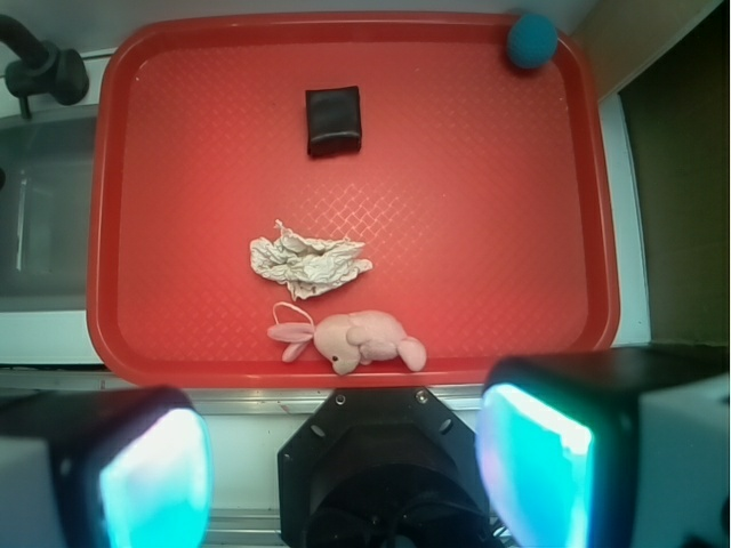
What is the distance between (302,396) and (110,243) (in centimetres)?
19.3

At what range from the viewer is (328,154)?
30.1 cm

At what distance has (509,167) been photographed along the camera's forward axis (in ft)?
0.992

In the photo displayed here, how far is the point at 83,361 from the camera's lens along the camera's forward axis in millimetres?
299

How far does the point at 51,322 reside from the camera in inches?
11.97

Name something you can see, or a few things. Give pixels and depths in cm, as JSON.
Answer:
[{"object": "black box", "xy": [335, 120], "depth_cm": 28.7}, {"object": "crumpled paper", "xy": [306, 259], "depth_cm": 27.8}]

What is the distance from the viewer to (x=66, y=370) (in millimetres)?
300

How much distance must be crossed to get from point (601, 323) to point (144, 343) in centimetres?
35.3

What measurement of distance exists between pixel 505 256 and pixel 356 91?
175 mm

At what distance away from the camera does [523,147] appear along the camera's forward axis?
304 millimetres

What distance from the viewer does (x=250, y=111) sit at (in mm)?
305

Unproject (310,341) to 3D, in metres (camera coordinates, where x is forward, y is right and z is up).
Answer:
(0.277, -0.027, -0.046)

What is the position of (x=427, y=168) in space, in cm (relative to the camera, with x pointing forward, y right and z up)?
(30.1, 6.5, 8.9)

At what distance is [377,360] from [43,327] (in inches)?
11.15

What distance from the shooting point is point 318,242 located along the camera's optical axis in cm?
27.9
